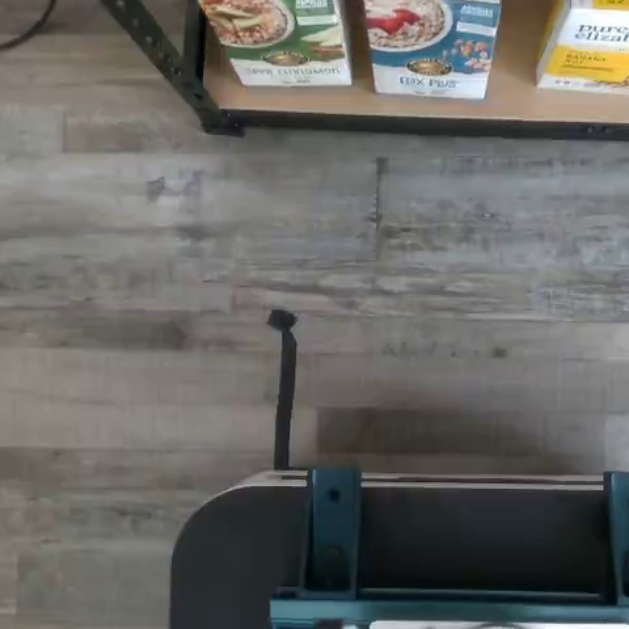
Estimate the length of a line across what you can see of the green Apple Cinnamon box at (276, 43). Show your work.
Real size ≈ 12.8 cm
Endpoints: (220, 43), (347, 43)
Apparent size = 347 - 220 = 127 px
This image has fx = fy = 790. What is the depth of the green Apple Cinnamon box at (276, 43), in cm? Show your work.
Distance from the camera = focal length · real size / apparent size = 790 · 12.8 / 127 = 79.6 cm
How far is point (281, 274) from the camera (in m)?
0.985
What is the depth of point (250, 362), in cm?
98.1
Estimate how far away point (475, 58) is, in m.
0.805
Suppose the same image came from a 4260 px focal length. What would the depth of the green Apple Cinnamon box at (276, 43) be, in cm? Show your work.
Distance from the camera = focal length · real size / apparent size = 4260 · 12.8 / 127 = 429.4 cm
